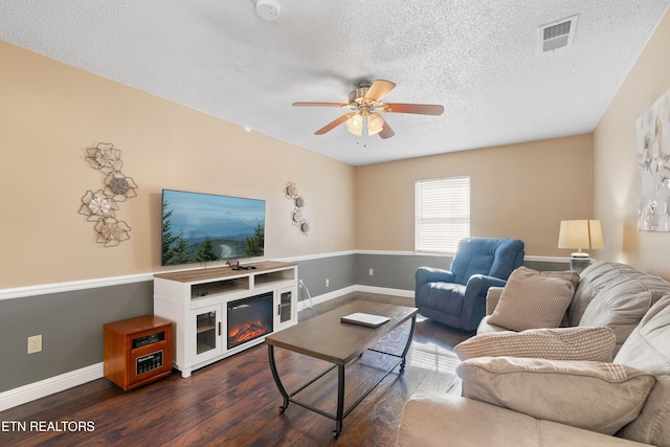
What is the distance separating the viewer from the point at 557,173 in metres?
4.04

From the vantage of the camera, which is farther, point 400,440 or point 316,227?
point 316,227

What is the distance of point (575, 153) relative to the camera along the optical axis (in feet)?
12.9

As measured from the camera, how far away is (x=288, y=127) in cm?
363

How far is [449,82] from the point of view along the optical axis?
2.51 metres

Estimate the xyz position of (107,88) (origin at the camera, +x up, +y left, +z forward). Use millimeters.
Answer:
(1119, 1886, 2498)

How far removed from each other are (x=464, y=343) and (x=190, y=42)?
7.75ft

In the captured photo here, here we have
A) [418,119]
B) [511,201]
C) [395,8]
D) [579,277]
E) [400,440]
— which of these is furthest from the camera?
[511,201]

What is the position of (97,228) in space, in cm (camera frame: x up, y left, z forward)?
(-4, 193, 245)

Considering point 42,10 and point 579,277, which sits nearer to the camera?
point 42,10

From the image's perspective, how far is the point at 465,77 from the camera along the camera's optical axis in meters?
2.45

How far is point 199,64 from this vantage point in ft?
7.45

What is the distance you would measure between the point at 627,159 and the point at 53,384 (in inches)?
184

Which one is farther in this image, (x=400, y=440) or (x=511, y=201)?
(x=511, y=201)

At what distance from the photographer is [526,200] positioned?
4254mm

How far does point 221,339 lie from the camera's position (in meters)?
2.73

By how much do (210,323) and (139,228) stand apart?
1.07 meters

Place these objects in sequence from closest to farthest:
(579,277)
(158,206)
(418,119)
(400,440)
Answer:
(400,440)
(579,277)
(158,206)
(418,119)

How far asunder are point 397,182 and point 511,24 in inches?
141

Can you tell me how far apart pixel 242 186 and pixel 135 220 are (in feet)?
4.09

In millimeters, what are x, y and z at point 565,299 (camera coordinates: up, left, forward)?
(-512, -1547, 2021)

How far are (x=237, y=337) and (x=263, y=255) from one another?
120 cm

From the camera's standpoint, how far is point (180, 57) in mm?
2178
